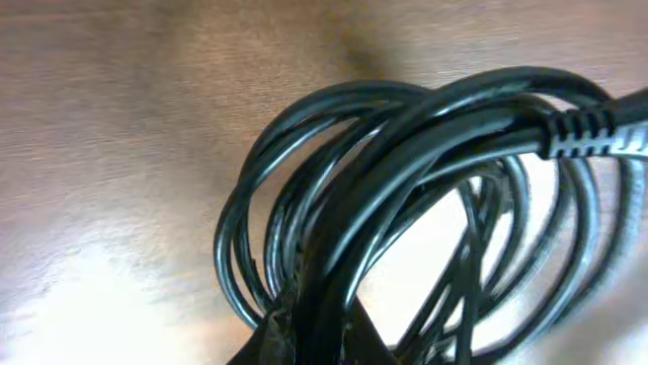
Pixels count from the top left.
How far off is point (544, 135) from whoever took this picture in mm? 76 mm
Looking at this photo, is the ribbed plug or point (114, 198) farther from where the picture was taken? Point (114, 198)
